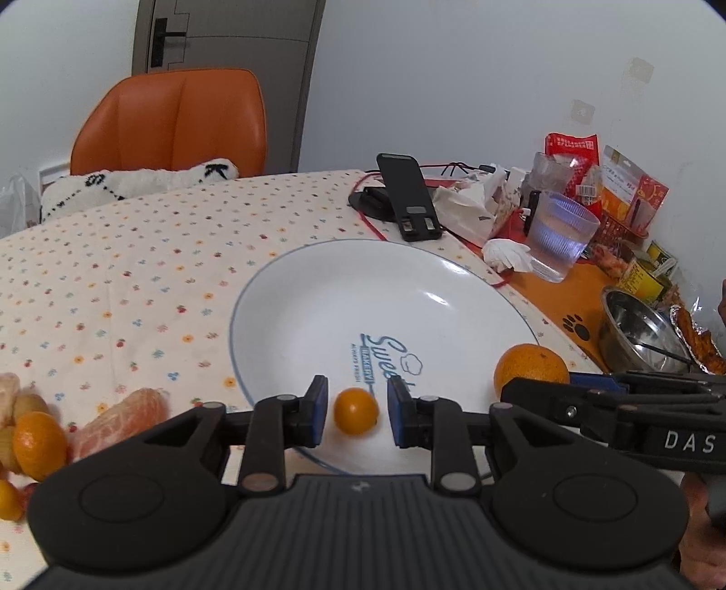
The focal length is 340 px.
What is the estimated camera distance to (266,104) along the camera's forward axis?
141.5 centimetres

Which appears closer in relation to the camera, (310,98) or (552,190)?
(552,190)

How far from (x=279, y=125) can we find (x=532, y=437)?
1.797 m

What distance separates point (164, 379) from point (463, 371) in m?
0.203

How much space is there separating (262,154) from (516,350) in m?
0.578

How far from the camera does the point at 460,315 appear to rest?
26.3cm

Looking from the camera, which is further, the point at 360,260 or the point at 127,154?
the point at 127,154

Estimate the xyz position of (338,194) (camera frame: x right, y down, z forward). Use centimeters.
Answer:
(-3.0, -15.0, 44.4)

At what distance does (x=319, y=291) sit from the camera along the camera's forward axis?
25.1 centimetres

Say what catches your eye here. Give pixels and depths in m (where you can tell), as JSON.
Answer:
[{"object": "dotted tablecloth", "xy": [114, 272], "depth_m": 0.244}, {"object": "white plate", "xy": [318, 291], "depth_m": 0.250}, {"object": "black phone stand", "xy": [409, 200], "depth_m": 0.386}, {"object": "small orange", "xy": [356, 411], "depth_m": 0.165}, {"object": "ribbed glass", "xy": [561, 236]}]

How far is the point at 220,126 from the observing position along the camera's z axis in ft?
1.906

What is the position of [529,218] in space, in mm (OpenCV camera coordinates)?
(265, -133, 470)

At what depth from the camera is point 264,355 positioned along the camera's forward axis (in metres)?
0.191

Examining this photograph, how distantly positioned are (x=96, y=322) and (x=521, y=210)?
0.544 metres

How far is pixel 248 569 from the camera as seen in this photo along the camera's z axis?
3.6 cm

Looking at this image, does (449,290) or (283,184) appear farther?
(283,184)

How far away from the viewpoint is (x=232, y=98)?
22.03 inches

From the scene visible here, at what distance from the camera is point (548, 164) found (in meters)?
0.466
